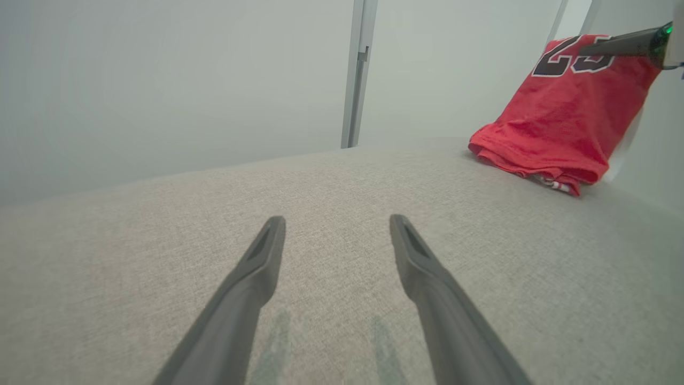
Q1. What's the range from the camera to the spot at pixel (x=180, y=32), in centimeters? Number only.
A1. 42.9

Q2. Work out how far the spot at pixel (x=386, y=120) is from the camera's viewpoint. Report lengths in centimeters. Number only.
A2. 80.2

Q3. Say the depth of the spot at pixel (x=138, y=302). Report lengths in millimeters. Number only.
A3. 129

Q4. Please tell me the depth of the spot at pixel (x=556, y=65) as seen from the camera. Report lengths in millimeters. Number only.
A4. 318

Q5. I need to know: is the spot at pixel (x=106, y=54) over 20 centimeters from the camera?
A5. yep

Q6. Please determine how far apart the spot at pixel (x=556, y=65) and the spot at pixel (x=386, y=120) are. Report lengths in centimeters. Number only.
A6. 50.9

